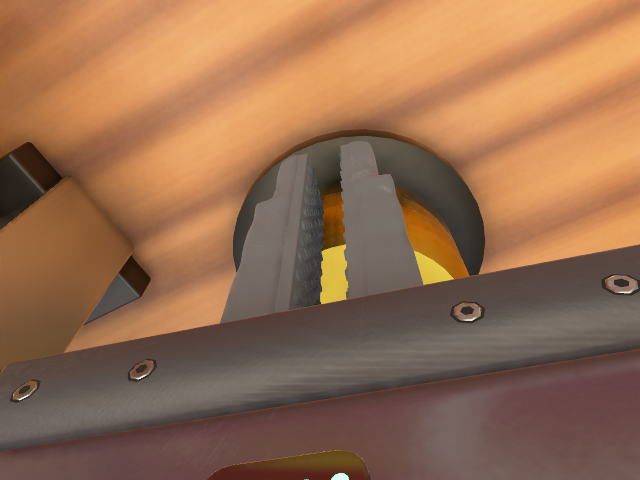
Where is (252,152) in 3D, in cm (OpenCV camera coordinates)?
(-3.2, -4.2, 22.9)

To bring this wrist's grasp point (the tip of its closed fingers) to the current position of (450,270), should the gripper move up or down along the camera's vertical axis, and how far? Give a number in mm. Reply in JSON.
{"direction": "down", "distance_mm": 36}

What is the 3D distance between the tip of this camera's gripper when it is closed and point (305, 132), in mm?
49

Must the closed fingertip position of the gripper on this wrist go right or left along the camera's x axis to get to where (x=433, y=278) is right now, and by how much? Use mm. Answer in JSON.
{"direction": "right", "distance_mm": 39}

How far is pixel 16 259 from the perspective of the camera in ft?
0.610

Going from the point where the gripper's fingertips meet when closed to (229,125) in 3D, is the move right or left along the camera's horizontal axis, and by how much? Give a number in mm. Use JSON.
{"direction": "left", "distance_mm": 47}

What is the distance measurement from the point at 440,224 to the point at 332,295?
2.25 inches

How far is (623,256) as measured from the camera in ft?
0.229

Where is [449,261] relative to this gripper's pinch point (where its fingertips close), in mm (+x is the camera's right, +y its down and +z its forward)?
(45, 32, -2)

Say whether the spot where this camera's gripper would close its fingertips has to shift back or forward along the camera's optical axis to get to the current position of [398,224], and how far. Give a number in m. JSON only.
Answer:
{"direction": "back", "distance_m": 0.068}

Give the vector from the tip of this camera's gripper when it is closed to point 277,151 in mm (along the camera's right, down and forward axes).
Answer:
(-25, -18, 45)

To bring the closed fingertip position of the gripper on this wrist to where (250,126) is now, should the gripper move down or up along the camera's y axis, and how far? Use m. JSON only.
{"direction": "up", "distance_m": 0.029}

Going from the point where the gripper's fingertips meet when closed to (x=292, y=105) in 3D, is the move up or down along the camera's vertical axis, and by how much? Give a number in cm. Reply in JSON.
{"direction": "up", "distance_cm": 3.7}

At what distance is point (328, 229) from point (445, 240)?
48 mm

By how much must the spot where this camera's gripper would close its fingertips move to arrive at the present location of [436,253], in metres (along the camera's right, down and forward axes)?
(0.039, 0.029, -0.005)

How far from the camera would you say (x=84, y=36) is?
0.671 ft

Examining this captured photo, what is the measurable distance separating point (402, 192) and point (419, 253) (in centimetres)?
4.1

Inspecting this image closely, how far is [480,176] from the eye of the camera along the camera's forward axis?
0.765 ft

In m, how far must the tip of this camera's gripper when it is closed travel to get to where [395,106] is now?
0.058

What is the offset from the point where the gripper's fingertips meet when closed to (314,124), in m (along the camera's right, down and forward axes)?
(-0.007, -0.030, 0.038)
